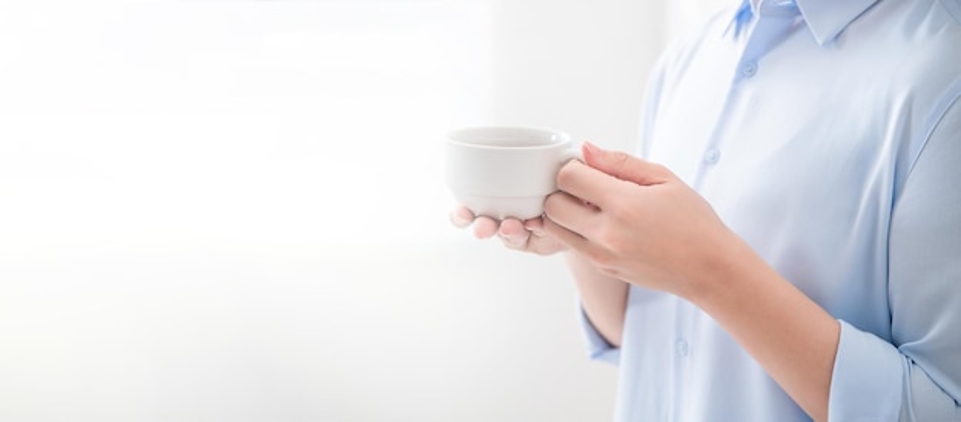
(1) how long the white ceramic cup in real life
A. 10.0 cm
B. 21.0 cm
C. 93.1 cm
D. 44.3 cm
Solution: A.
(2) If I'm looking through this camera, how far away is the white ceramic cup?
A. 43.9 cm
B. 86.9 cm
C. 341.2 cm
D. 172.2 cm
Solution: B.
